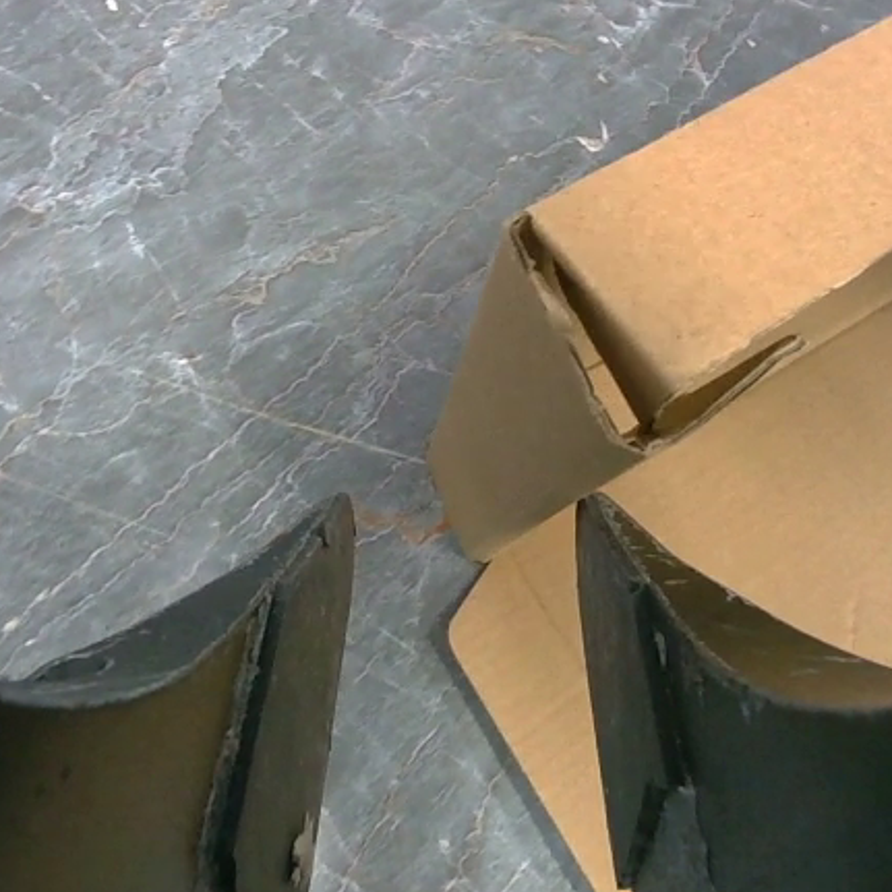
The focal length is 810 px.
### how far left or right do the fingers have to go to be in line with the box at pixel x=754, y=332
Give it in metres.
right by 0.034

